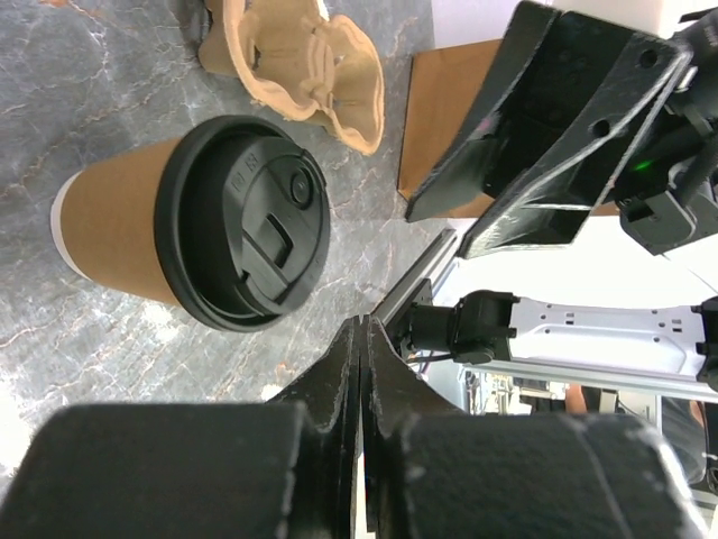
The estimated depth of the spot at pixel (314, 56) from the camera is 317 mm.
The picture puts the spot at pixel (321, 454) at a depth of 44 mm.
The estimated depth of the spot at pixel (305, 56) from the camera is 314 mm.
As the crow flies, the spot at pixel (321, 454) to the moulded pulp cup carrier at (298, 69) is 320 mm.
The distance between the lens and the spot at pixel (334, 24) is 340 mm.
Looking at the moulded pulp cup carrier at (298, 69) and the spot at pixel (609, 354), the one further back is the spot at pixel (609, 354).
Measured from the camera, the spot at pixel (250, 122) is 165 mm away.
